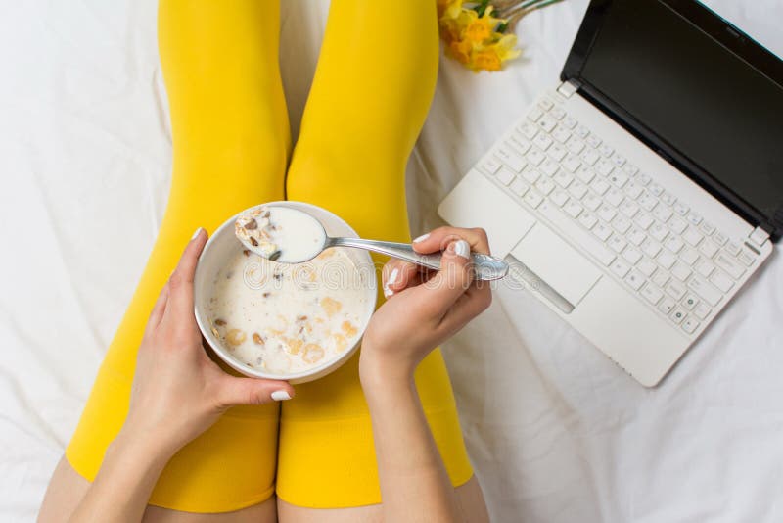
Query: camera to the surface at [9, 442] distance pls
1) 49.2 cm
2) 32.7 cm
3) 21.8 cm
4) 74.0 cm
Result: 4
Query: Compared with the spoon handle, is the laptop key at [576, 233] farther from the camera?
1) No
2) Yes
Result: 2
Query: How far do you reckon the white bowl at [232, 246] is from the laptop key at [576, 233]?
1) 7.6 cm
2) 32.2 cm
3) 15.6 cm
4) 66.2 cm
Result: 2
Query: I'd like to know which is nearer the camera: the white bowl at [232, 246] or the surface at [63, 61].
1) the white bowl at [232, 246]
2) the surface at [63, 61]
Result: 1
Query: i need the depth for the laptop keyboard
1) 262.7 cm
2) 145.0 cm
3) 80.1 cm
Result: 3
